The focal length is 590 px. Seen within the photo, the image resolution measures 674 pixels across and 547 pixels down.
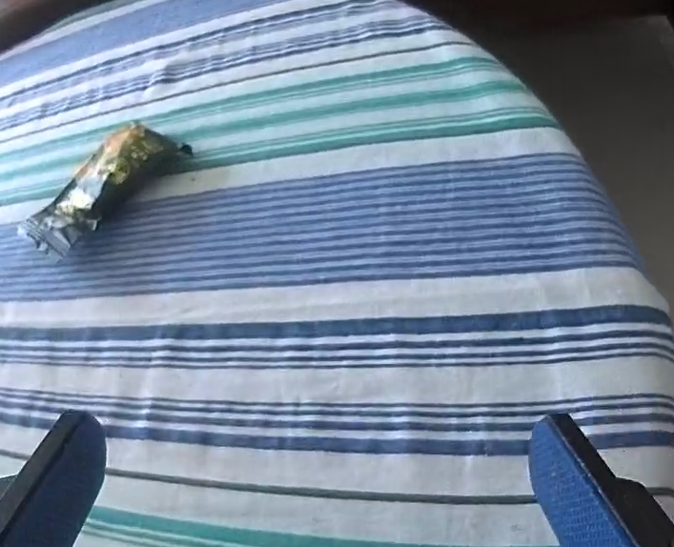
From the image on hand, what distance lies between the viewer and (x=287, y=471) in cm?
17.4

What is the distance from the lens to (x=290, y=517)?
16.5cm

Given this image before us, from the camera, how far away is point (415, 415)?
0.566 feet

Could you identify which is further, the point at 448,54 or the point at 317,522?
the point at 448,54

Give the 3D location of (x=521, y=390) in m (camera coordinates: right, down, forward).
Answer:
(0.055, 0.035, 0.167)

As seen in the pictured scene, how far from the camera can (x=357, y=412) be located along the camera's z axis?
17.9 cm

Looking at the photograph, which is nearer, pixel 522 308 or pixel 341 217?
pixel 522 308

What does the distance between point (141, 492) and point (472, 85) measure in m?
0.209

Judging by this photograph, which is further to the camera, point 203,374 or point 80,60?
point 80,60

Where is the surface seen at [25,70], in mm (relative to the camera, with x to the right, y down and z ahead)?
(-250, -162, 406)

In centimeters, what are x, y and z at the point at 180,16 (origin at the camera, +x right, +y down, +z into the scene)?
(-10.5, -17.3, 36.1)

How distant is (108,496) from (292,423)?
0.073 metres

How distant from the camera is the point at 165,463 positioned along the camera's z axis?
18.7cm

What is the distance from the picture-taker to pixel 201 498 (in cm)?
17.6

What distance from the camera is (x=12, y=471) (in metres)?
0.201

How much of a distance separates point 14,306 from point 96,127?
0.121 m

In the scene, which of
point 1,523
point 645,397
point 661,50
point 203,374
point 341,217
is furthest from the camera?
point 661,50

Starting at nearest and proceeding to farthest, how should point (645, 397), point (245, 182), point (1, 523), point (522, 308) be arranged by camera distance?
point (1, 523), point (645, 397), point (522, 308), point (245, 182)

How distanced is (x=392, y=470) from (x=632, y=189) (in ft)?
2.187

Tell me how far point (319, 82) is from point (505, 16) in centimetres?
59.3

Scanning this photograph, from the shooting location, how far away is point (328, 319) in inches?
7.89

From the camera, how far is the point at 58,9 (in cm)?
42.8

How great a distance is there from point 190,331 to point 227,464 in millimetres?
56
